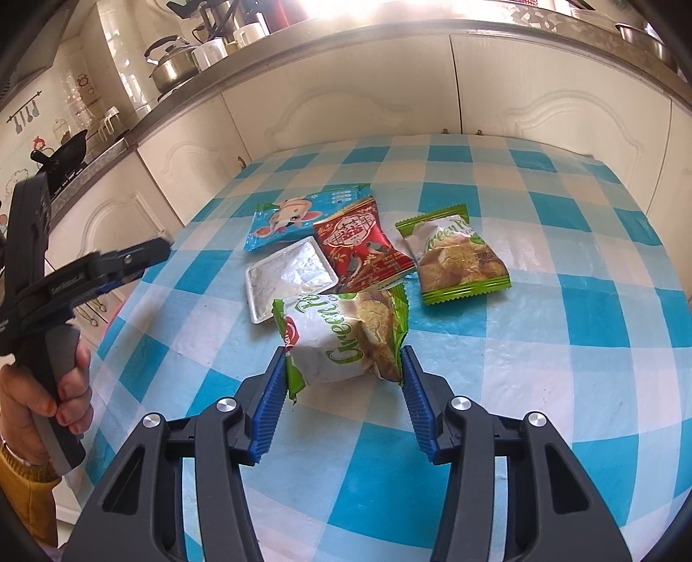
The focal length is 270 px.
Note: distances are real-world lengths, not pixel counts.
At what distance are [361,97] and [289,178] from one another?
171 millimetres

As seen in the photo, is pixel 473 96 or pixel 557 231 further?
pixel 473 96

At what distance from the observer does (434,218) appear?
18.2 cm

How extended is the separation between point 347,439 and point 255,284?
12.8 centimetres

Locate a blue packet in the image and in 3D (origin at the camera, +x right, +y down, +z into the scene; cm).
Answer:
(299, 214), at (-4.5, -6.5, 23.4)

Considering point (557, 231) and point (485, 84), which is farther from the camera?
point (485, 84)

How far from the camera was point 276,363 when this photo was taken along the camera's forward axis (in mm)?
102

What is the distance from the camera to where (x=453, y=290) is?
146 mm

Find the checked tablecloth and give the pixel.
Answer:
(519, 346)

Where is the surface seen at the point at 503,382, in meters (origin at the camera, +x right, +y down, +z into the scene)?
(0.080, 0.049, 0.114)

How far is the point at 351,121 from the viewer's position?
36.6cm

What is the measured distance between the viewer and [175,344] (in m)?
0.183

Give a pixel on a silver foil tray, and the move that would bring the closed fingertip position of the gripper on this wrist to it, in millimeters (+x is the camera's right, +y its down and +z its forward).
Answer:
(290, 277), offset (-42, -43, 56)

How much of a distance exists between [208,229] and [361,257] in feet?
0.749

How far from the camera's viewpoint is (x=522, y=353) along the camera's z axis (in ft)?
0.394

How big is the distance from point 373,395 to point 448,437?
6.8 centimetres

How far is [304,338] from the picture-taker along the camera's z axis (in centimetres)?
11.3

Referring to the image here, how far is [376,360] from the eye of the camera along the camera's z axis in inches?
4.56

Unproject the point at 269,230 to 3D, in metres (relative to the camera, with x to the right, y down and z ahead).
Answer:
(-0.072, -0.051, 0.235)

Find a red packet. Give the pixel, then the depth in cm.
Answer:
[359, 247], 17.8 cm

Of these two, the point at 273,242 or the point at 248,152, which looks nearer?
the point at 273,242
